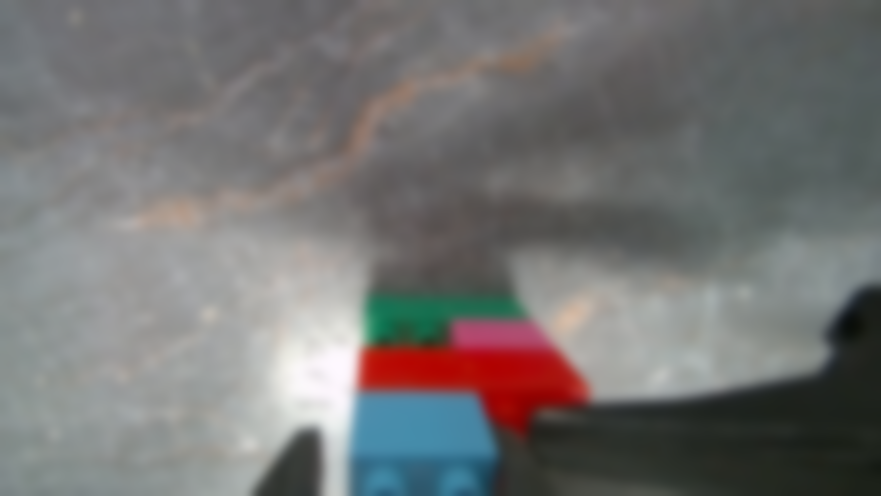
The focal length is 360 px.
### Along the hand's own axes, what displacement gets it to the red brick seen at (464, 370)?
right 1.9 cm, then up 1.3 cm, then forward 1.5 cm

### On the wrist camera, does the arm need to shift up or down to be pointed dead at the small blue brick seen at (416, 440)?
up

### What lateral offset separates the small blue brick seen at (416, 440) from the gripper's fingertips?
right 0.4 cm

